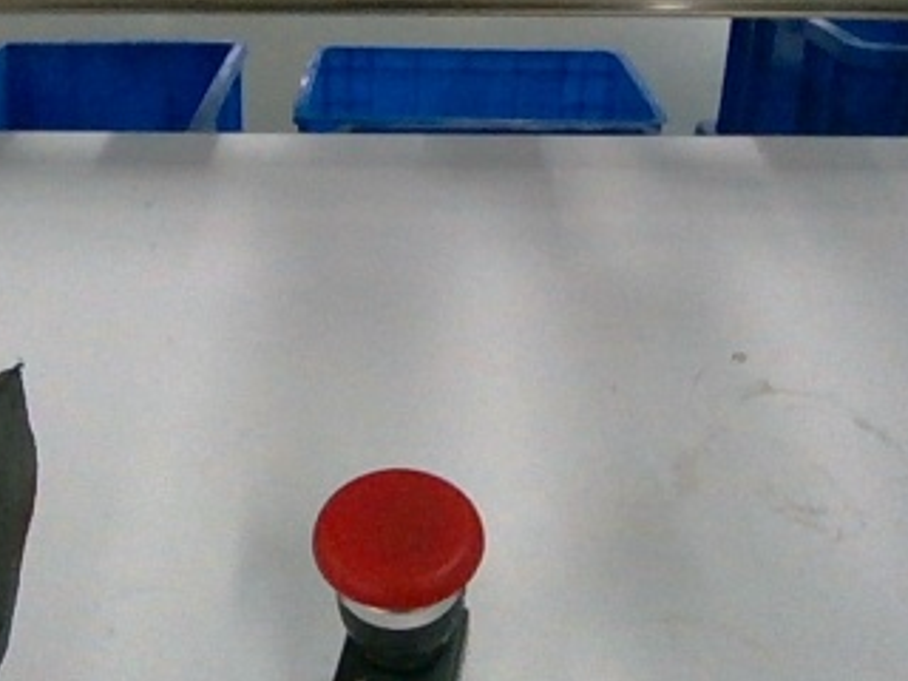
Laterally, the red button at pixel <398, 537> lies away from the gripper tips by 0.5 cm left.
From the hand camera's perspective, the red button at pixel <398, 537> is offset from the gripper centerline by 13.0 cm down.
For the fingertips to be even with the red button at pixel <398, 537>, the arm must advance 10.7 cm.
